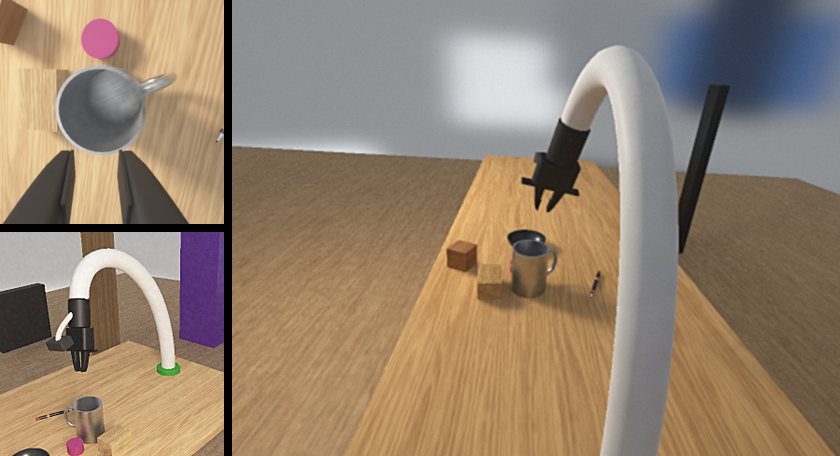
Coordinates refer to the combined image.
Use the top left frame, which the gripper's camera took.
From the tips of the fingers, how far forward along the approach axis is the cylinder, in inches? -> 7.4
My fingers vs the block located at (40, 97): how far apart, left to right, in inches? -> left 2.8
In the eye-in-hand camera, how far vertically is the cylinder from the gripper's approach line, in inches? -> up 0.9
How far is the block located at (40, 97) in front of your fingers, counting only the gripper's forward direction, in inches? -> 6.6
